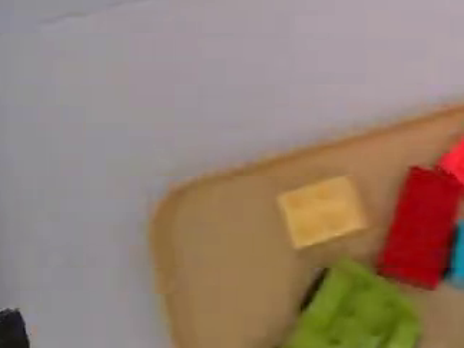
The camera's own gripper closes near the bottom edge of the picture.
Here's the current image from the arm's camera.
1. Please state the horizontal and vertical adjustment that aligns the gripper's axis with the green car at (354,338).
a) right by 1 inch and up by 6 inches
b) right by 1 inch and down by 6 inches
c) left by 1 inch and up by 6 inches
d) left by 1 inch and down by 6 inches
b
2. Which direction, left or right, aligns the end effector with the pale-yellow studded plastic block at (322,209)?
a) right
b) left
a
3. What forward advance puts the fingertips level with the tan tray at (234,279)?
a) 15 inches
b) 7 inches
b
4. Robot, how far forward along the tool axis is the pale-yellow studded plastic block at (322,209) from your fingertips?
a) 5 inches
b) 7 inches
b
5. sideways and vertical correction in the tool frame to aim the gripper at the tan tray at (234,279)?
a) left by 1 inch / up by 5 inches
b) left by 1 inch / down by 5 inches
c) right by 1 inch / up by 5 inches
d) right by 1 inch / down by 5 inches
b
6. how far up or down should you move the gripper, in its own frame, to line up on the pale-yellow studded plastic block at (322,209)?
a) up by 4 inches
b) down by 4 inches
b
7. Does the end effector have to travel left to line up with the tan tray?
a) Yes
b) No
a
